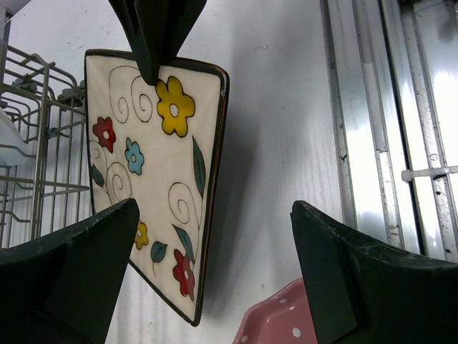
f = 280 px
Q1. From the wrist camera view, is the pink scalloped plate located at x=280, y=319 on the gripper's left side?
1. No
2. Yes
A1. 1.

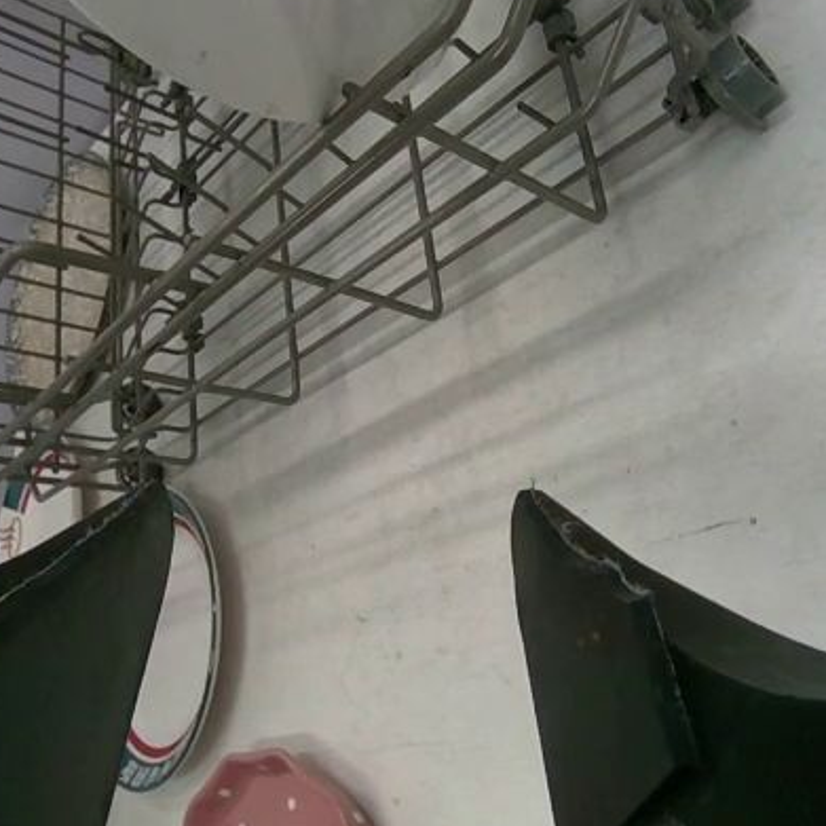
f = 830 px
Q2. From the wrist camera view, is the white plate located at x=269, y=3 on the gripper's left side?
1. Yes
2. No
A2. 1.

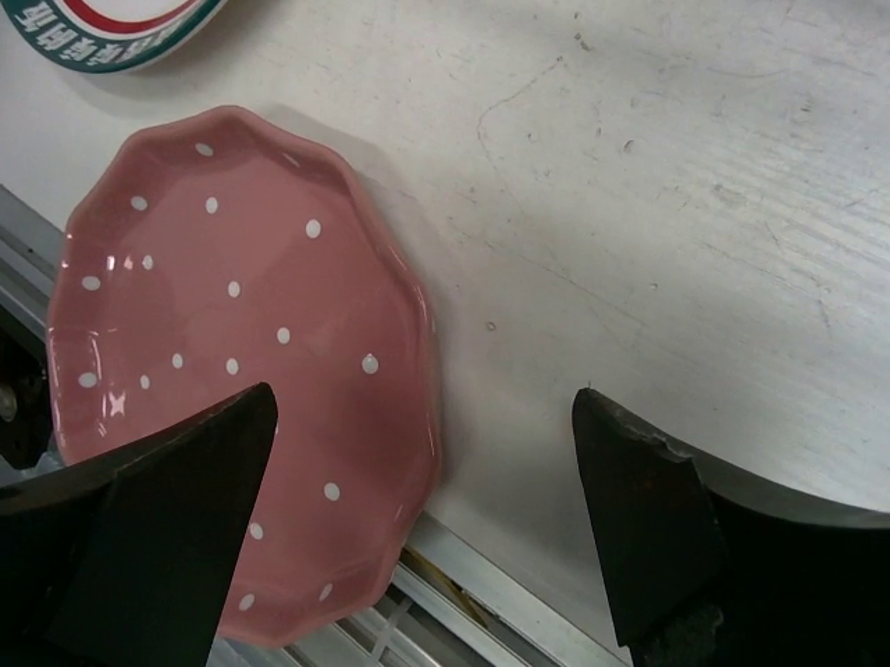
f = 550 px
Q3. From the wrist camera view, is the pink plate located at x=232, y=260 on the gripper's left side?
1. Yes
2. No
A3. 1.

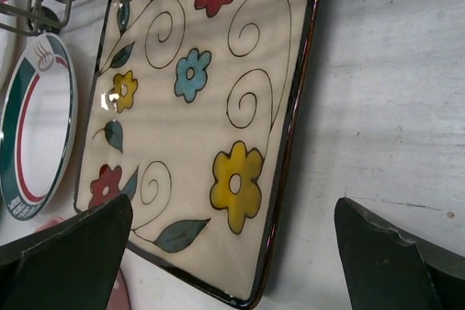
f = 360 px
Q4. From the wrist camera view, is the white plate located at x=39, y=115 on the gripper's left side?
1. Yes
2. No
A4. 1.

